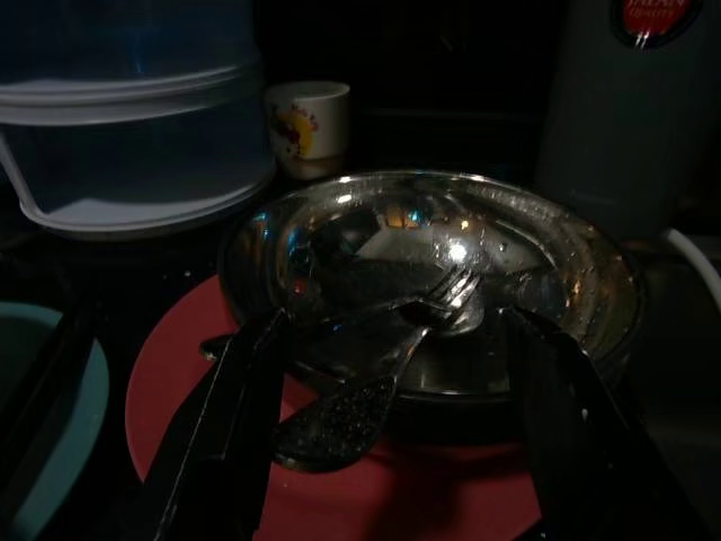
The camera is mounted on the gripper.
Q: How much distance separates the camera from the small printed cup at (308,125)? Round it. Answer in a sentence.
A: Relative to the camera, the small printed cup at (308,125) sits at a depth of 43cm.
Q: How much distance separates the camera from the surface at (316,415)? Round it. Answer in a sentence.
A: Relative to the camera, the surface at (316,415) sits at a depth of 10cm.
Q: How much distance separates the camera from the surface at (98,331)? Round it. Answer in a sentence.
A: Relative to the camera, the surface at (98,331) sits at a depth of 26cm.
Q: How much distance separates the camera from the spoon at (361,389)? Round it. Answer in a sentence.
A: Relative to the camera, the spoon at (361,389) sits at a depth of 11cm.
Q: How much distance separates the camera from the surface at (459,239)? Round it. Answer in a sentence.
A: Relative to the camera, the surface at (459,239) sits at a depth of 23cm.
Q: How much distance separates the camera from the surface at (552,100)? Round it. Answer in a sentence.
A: Relative to the camera, the surface at (552,100) sits at a depth of 35cm.
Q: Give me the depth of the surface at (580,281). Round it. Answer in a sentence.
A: The range from the camera to the surface at (580,281) is 19cm.
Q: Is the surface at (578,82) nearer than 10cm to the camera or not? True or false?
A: False.
